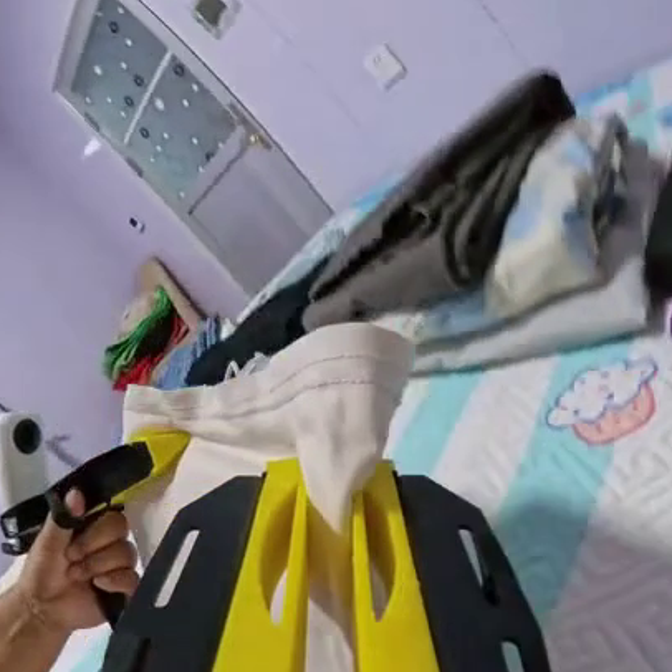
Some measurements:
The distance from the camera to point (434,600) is 0.07 meters.
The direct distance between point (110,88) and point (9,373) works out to 1.81 meters.
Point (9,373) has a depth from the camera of 2.58 meters.
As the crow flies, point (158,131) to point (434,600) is 2.50 meters.
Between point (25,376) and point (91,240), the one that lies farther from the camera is point (91,240).
